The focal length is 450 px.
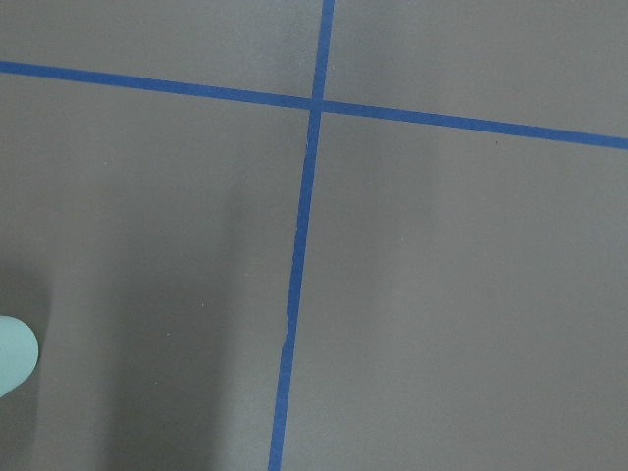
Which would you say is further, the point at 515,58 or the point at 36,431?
the point at 515,58

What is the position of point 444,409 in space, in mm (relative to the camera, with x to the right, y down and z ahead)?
(108, 146, 376)

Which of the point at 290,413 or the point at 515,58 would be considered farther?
the point at 515,58

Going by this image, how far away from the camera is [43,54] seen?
1.258ft

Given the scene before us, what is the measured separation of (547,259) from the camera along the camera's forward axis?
15.41 inches

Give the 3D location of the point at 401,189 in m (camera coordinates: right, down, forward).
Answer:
(0.075, -0.038, 0.390)

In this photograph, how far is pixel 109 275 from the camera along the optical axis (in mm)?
371

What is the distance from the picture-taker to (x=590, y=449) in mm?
379

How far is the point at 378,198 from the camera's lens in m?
0.388

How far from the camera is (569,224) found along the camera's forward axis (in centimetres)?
39.5

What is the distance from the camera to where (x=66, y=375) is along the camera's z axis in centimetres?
36.2

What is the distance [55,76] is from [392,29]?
0.963 feet

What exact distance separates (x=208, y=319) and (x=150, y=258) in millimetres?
69

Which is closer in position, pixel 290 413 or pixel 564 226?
pixel 290 413

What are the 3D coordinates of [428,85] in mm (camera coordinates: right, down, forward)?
(101, -130, 399)

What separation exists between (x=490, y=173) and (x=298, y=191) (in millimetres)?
168

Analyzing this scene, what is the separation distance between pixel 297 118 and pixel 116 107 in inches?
6.05

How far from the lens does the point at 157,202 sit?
378 millimetres

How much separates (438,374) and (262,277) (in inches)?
6.60

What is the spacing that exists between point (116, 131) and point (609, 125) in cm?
43.2

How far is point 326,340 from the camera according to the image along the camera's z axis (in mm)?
376
